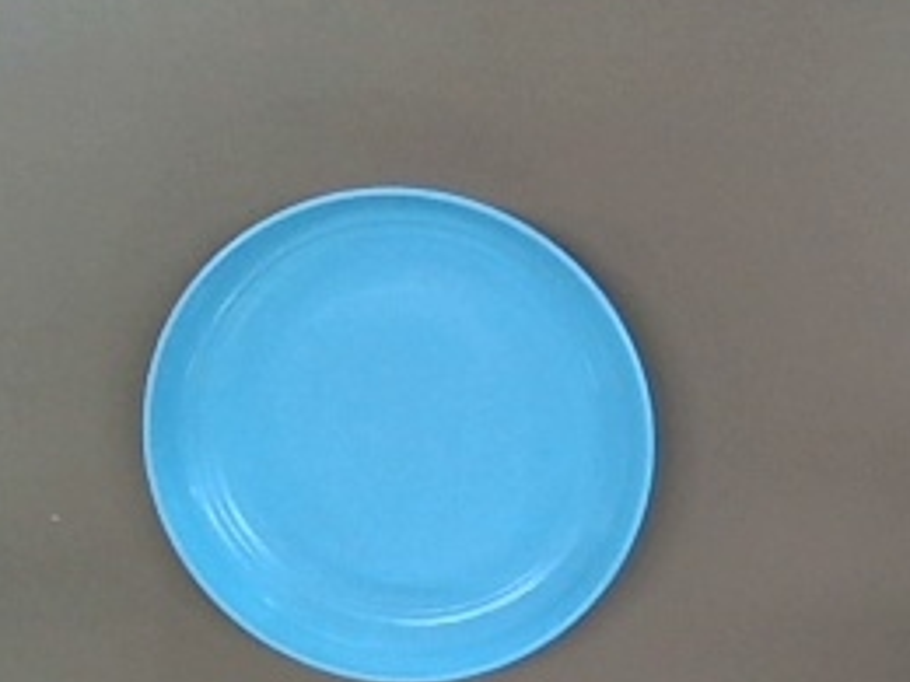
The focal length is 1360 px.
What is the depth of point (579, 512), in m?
0.547
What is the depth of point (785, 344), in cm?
54.0
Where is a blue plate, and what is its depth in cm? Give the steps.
Location: (400, 403)
Edges: (145, 437), (652, 437)
Span in the image = 652 - 145 = 507 px
Real span: about 20.0 cm
Distance = focal length * real span / span in the image = 1360 * 20.0 / 507 = 53.6 cm
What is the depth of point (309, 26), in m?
0.515
